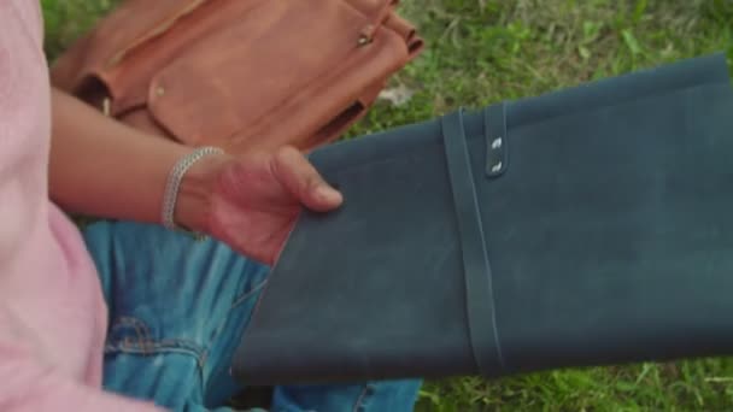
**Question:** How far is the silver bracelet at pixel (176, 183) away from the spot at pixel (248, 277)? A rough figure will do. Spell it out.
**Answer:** One hundred four millimetres.

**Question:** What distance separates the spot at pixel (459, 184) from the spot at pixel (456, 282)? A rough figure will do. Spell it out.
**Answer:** Seventy-three millimetres.

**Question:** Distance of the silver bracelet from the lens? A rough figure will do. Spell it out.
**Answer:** Nine hundred ninety-eight millimetres.

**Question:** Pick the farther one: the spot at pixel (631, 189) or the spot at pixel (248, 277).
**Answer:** The spot at pixel (248, 277).

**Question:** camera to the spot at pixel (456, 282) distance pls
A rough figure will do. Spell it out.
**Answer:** Eight hundred twenty millimetres.

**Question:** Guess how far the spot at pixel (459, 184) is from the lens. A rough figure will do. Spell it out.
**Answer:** Eight hundred sixty-two millimetres.

